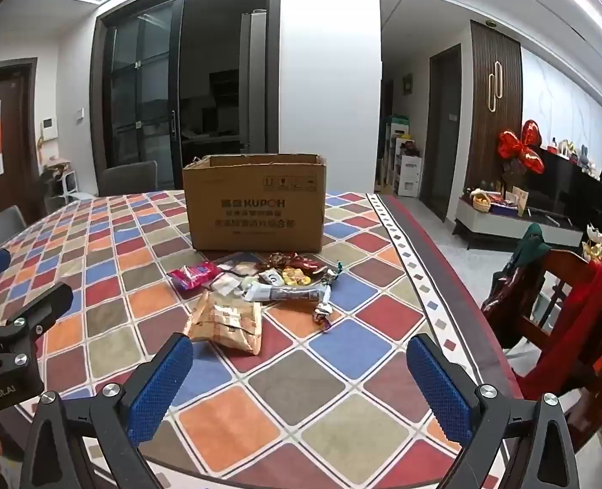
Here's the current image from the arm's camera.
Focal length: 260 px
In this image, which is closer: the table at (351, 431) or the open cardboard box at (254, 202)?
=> table
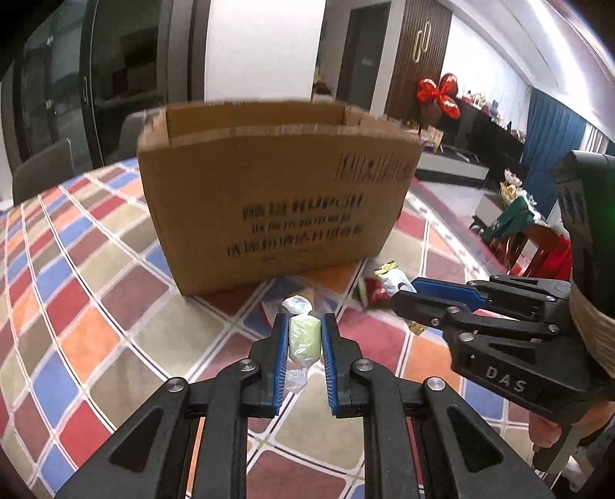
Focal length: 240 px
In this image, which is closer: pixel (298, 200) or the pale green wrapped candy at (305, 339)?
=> pale green wrapped candy at (305, 339)
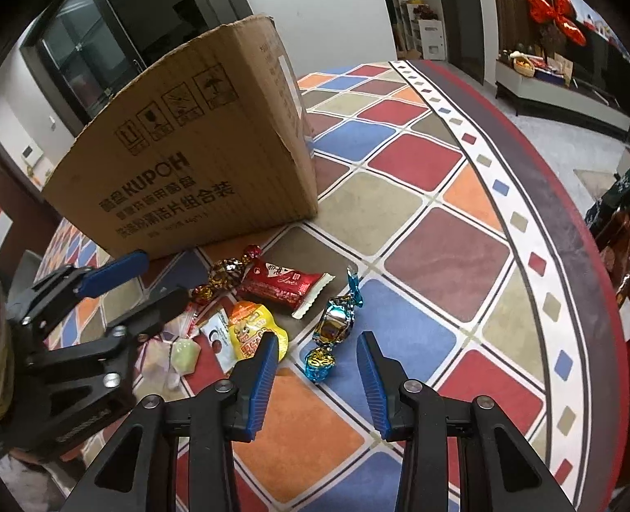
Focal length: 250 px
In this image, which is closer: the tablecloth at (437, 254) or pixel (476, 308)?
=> pixel (476, 308)
